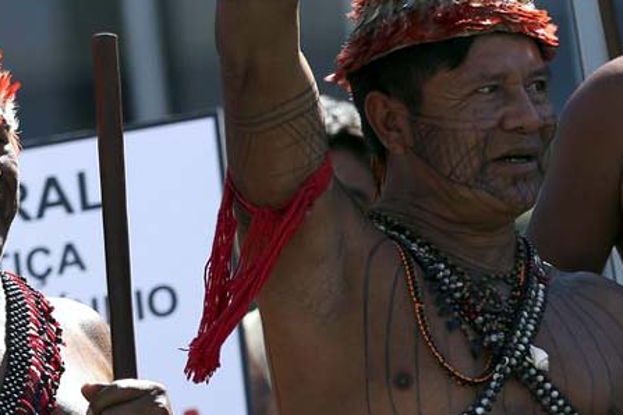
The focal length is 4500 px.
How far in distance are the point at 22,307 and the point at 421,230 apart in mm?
823

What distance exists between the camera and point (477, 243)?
818 centimetres

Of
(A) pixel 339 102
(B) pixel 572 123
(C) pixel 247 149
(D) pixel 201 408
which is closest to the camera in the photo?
(C) pixel 247 149

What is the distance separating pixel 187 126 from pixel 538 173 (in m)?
3.79

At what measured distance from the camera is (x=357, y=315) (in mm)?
7751

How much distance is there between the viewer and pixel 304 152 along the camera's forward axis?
293 inches

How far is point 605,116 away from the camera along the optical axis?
351 inches

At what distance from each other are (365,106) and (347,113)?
192 inches

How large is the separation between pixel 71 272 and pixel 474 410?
4181 mm

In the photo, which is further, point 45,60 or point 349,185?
point 45,60

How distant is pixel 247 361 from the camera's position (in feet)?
37.8

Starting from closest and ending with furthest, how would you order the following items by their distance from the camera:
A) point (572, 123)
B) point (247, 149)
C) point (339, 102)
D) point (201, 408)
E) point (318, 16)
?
point (247, 149) < point (572, 123) < point (201, 408) < point (339, 102) < point (318, 16)

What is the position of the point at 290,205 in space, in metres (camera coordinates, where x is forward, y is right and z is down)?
(7.45, -0.03, 0.00)

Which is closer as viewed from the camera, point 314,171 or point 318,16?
point 314,171

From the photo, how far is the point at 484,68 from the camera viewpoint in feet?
26.5

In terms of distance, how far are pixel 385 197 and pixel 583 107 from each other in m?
0.76

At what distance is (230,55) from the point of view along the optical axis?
7288 mm

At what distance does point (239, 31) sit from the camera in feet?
23.8

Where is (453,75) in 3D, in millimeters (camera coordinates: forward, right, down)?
(8089, 256, -237)

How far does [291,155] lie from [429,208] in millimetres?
831

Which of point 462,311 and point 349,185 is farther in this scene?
point 349,185

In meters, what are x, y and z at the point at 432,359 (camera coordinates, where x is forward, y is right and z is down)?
(7.77, 0.21, 0.26)

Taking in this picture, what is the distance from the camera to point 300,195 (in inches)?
294
